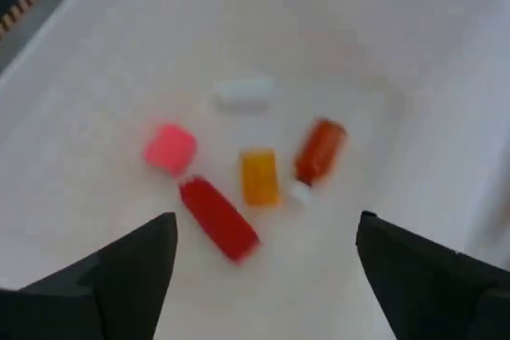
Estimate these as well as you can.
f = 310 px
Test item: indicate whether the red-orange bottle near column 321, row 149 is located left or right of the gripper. right
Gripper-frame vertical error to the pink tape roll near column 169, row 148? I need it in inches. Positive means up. -2.1
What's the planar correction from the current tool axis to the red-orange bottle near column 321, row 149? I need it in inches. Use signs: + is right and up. [3.8, -2.1]
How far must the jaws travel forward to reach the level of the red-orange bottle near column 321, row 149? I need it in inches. 11.4
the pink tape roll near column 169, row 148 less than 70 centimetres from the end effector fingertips Yes
